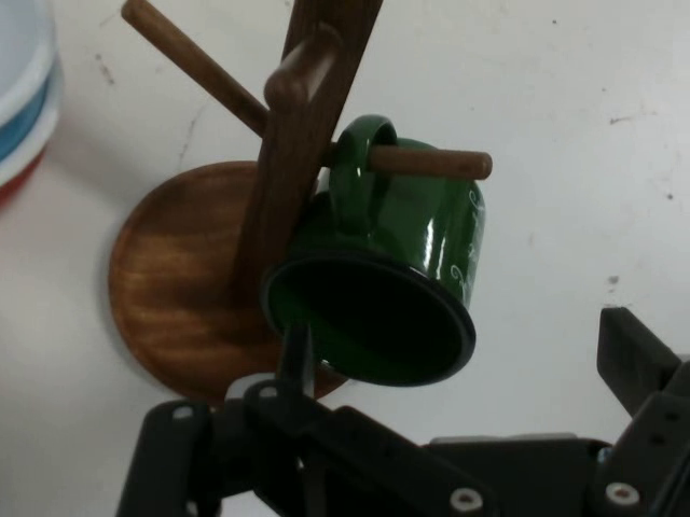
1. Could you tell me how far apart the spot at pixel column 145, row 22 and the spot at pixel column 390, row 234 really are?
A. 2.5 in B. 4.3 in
B. 4.3 in
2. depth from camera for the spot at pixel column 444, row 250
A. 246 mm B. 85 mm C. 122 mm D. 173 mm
A. 246 mm
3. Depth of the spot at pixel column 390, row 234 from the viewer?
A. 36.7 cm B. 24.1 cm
B. 24.1 cm
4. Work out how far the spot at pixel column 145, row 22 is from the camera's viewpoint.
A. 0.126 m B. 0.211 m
B. 0.211 m
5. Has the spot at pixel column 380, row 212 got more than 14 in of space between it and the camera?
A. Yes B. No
B. No
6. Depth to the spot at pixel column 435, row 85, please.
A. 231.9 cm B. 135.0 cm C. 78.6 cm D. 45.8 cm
D. 45.8 cm
